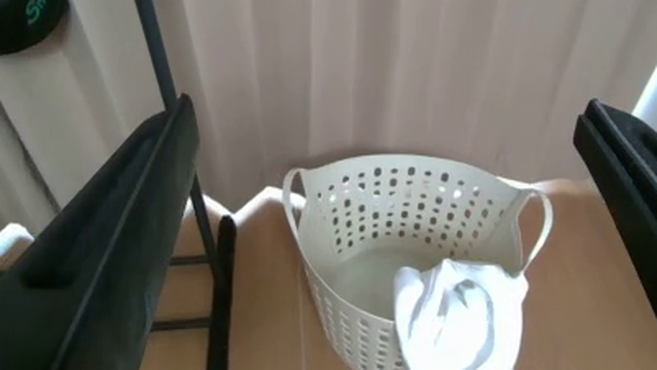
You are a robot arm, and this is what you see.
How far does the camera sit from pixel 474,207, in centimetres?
About 110.3 cm.
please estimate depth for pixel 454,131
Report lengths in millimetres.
Approximately 1256 mm.
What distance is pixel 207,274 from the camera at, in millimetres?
Estimated at 1284 mm.
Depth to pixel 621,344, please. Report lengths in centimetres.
116.8 cm, roughly.
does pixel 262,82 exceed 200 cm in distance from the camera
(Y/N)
N
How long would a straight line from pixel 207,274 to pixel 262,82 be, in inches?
They're about 19.0 in apart.
